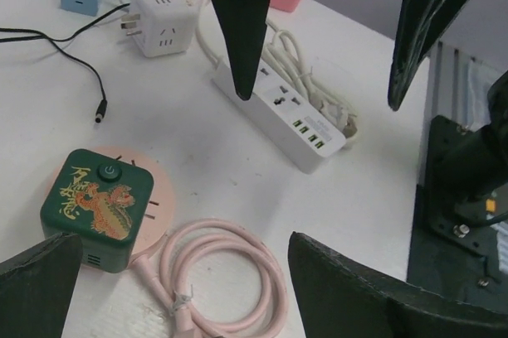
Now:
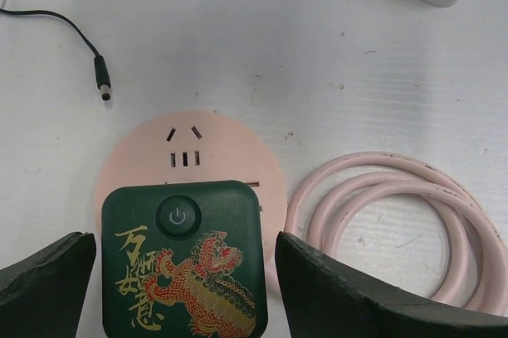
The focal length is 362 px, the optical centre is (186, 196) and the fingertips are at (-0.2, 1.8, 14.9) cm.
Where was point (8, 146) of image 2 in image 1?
[19, 119]
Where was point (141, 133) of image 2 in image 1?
[105, 149]
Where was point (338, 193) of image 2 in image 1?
[204, 236]
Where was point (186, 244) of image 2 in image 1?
[107, 185]
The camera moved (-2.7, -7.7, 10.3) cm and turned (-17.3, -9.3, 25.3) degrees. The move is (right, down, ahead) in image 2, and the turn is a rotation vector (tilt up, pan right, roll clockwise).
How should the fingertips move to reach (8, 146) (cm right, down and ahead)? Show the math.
In image 1: (19, 119)
Lens distortion: small
With the camera's turn undone = (19, 119) rotated by (17.3, 9.3, -25.3) degrees = (34, 78)
Shift in y = 78 - 146 = -68 px
Pixels from centre = 78 - 196 = -118 px
Depth = (focal length · move down - pixels from centre · move ahead) / shift = (362 · (-7.7) - (-118) · 10.3) / (-68) = (-2787.4 - (-1215.4)) / (-68) = -1572 / (-68) = 23.1 cm
Right of the camera = (x - centre x) · depth / focal length = (8 - 186) · 23.1 / 362 = -11.4 cm
Down from the camera = (y - centre y) · depth / focal length = (146 - 196) · 23.1 / 362 = -3.2 cm
Offset = (right, down, depth) - fingertips = (-11.4, -3.2, 23.1) - (-0.2, 1.8, 14.9) = (-11.2, -5.0, 8.2) cm
Would the fingertips close on that exact spot? no
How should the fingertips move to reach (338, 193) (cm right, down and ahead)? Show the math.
In image 1: (204, 236)
Lens distortion: small
With the camera's turn undone = (204, 236) rotated by (17.3, 9.3, -25.3) degrees = (255, 103)
Shift in y = 103 - 193 = -90 px
Pixels from centre = 103 - 196 = -93 px
Depth = (focal length · move down - pixels from centre · move ahead) / shift = (362 · (-7.7) - (-93) · 10.3) / (-90) = (-2787.4 - (-957.9)) / (-90) = -1829.5 / (-90) = 20.3 cm
Right of the camera = (x - centre x) · depth / focal length = (338 - 186) · 20.3 / 362 = 8.5 cm
Down from the camera = (y - centre y) · depth / focal length = (193 - 196) · 20.3 / 362 = -0.2 cm
Offset = (right, down, depth) - fingertips = (8.5, -0.2, 20.3) - (-0.2, 1.8, 14.9) = (8.7, -2.0, 5.4) cm
Would the fingertips close on that exact spot? no
